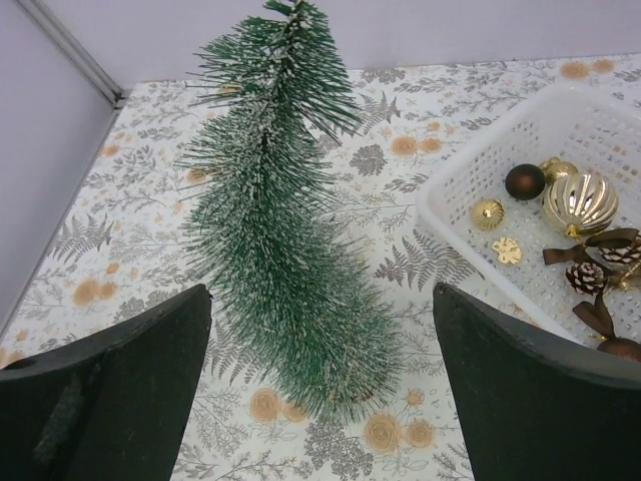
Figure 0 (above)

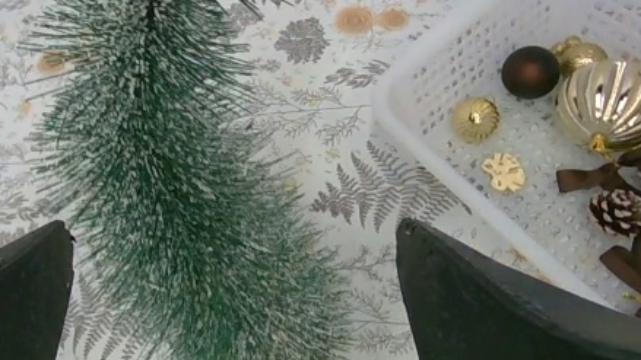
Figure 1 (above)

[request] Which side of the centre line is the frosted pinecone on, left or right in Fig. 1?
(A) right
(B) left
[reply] A
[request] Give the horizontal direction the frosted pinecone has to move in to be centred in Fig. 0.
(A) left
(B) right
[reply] A
